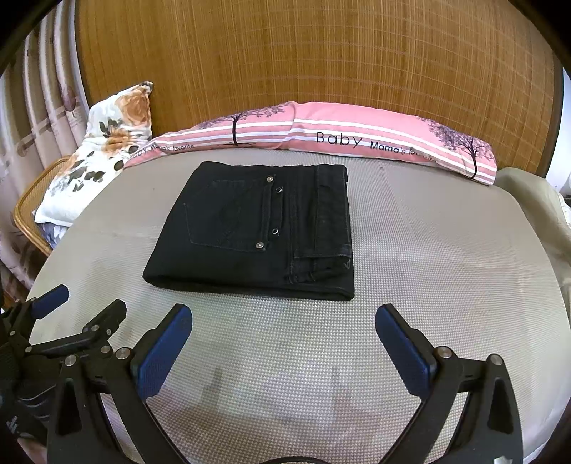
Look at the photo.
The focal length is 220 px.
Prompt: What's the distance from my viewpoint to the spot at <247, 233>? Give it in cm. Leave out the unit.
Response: 26.4

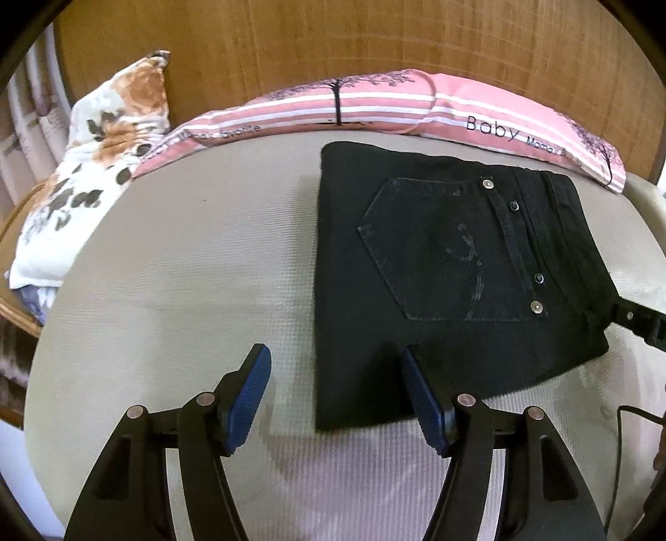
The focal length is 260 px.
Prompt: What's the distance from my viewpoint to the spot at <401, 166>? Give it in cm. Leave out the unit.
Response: 18.9

